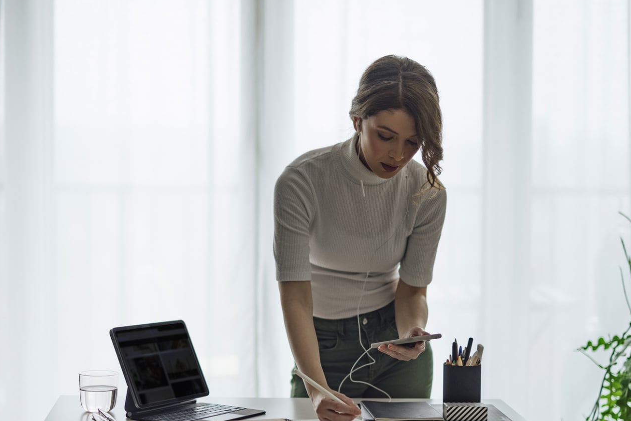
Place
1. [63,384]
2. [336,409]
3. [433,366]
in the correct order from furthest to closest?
[63,384]
[433,366]
[336,409]

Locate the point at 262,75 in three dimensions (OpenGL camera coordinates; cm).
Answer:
(-18, 45, -294)

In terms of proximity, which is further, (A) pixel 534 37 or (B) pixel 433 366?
(A) pixel 534 37

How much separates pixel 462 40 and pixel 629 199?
77 centimetres

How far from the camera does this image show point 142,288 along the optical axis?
9.53 ft

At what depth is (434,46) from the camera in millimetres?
2958

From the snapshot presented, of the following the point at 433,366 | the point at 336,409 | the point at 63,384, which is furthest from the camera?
the point at 63,384

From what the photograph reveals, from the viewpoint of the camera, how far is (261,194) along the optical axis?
2.94 m

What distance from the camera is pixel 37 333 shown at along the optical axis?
2.87 meters

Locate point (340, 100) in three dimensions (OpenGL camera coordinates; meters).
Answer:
(0.08, 0.37, -2.95)

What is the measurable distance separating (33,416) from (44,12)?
1.35 m

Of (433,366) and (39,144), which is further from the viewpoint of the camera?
(39,144)

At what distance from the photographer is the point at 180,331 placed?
2.01 metres

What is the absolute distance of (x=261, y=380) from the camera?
294cm

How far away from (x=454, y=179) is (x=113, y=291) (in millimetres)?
1210

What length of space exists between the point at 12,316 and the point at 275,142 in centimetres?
106

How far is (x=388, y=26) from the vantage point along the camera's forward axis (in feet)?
9.67

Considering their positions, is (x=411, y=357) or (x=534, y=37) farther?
(x=534, y=37)

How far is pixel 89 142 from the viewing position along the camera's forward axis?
2902 millimetres

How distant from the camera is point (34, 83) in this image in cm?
288

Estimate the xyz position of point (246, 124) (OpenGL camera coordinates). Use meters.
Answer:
(-0.23, 0.29, -2.93)

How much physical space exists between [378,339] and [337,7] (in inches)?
50.1

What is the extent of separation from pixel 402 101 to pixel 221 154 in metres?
1.13
